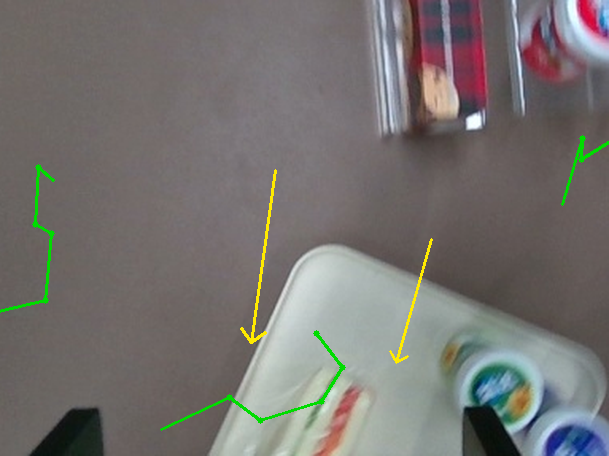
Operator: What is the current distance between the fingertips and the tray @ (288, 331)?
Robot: 33.8 cm
